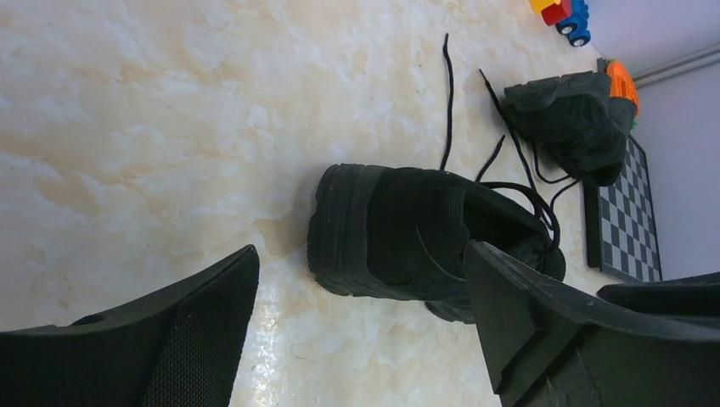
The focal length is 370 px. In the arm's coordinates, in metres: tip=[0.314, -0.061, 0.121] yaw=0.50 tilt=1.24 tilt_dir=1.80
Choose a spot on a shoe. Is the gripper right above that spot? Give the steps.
Shoe: at (398, 218)
Going straight down, the gripper lands at: (260, 270)
Error right in the image ~ 0.049 m
Error up in the image ~ 0.028 m
Image right, in the arm's axes = (cos(yaw), sin(yaw)) = (cos(0.50), sin(0.50)) = (0.878, 0.479)
Image up, in the arm's axes = (-sin(yaw), cos(yaw)) = (-0.479, 0.878)
Move = error right * image right + error up * image up = 0.049 * (0.878, 0.479) + 0.028 * (-0.479, 0.878) = (0.030, 0.048) m
Target = tip + move = (0.314, -0.061) + (0.030, 0.048) = (0.344, -0.013) m
Distance to move = sqrt(0.030**2 + 0.048**2) = 0.057 m
Lined up (within 0.02 m)? 0.057 >= 0.02, so no
